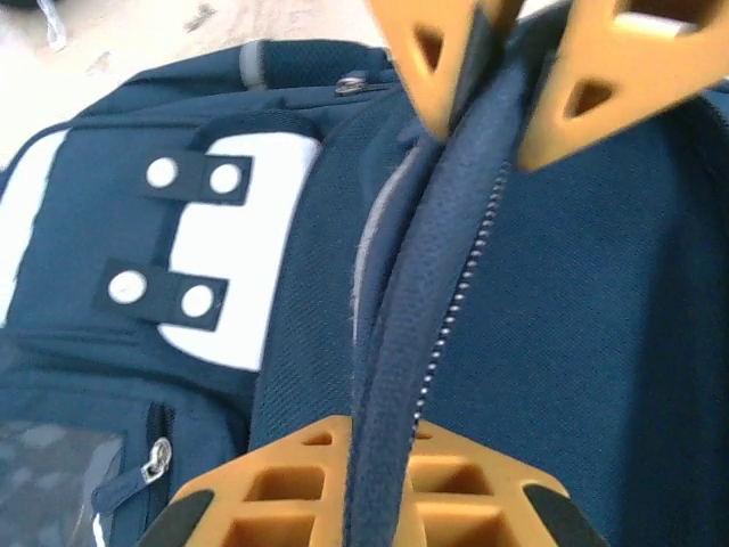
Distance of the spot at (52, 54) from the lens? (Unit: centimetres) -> 38.2 centimetres
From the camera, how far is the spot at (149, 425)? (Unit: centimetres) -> 19.7 centimetres
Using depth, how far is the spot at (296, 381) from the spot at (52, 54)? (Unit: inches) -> 15.8 inches
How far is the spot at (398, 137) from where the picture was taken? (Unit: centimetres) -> 17.5 centimetres
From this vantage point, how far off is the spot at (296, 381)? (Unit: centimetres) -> 16.3 centimetres
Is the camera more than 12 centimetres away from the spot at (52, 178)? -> yes
